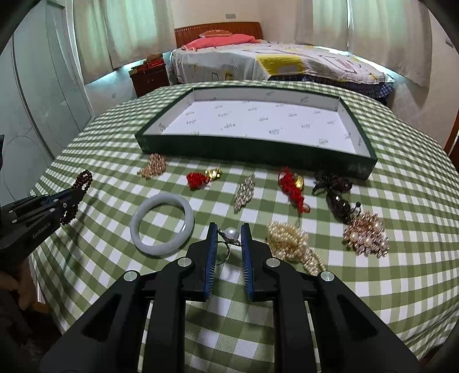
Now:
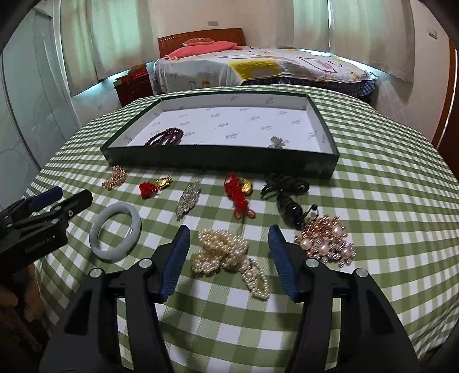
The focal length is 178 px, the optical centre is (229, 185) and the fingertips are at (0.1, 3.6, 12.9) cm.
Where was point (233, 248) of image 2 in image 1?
[302, 240]
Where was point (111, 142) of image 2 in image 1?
[146, 129]
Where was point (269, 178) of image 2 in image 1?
[319, 176]
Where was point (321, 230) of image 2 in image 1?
[364, 225]
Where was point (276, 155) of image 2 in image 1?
[320, 154]
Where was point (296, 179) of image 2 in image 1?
[342, 178]
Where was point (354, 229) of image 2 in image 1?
[387, 225]
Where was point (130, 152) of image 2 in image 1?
[171, 141]
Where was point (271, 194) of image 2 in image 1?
[321, 191]
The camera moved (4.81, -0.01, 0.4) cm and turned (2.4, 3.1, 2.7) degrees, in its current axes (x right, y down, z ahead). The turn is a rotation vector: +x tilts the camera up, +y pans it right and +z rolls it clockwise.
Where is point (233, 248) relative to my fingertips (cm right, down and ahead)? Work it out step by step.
Match in image 1: (302, 240)
Lens distortion: too large to triangulate
Depth by eye ~ 12.0 cm
Right of the camera ~ 0.3 cm
Down from the camera ~ 4.5 cm
Offset = (right, down, depth) - fingertips = (0.3, 4.5, 12.0) - (0.1, 3.6, 12.9) = (0.2, 0.9, -0.9) cm
Is that point where the fingertips would close? yes
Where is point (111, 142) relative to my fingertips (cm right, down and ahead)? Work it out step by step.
Match in image 1: (146, 129)
Lens distortion: too large to triangulate
Depth by eye ~ 25.0 cm
Right of the camera ~ -20.3 cm
Down from the camera ~ -7.4 cm
Offset = (right, down, depth) - fingertips = (-20.3, -7.4, 25.0) - (0.1, 3.6, 12.9) = (-20.4, -11.0, 12.1) cm
Is that point where the fingertips would close? no
